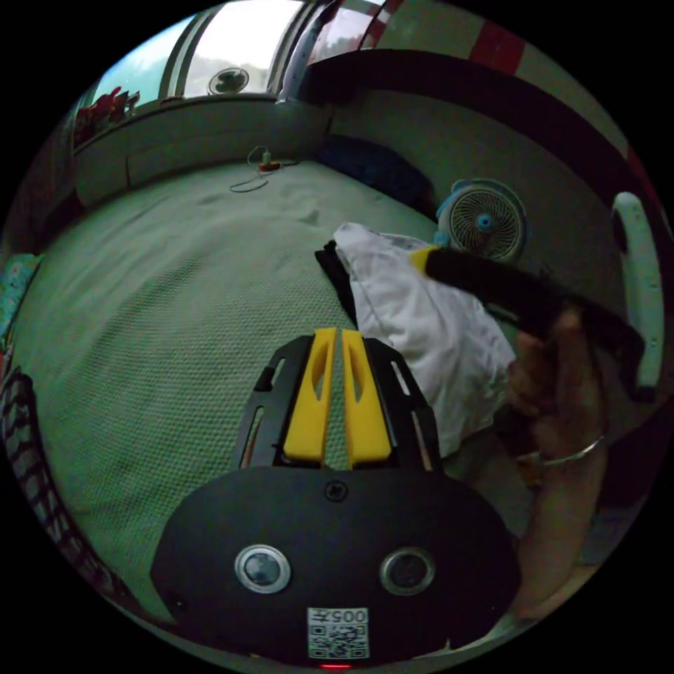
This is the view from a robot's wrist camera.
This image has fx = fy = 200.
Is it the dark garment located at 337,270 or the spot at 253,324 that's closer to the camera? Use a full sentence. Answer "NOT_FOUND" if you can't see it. Looking at the dark garment located at 337,270 and the spot at 253,324, the camera sits closer to the spot at 253,324.
